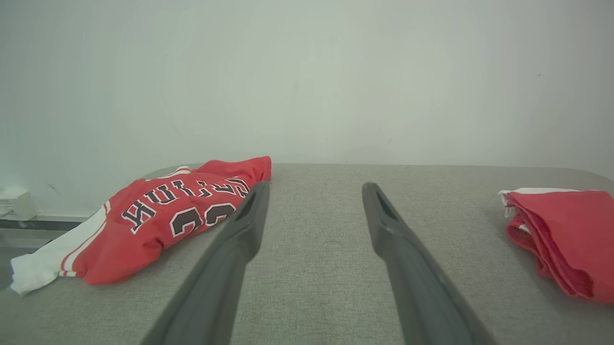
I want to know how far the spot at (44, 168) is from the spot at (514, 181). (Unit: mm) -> 1206 mm
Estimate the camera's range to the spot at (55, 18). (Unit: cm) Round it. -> 52 cm
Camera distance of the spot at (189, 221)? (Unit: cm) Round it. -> 26 cm
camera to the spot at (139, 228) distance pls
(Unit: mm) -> 224 mm
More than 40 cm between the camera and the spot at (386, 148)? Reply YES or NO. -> YES
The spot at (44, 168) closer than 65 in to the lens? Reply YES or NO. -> YES
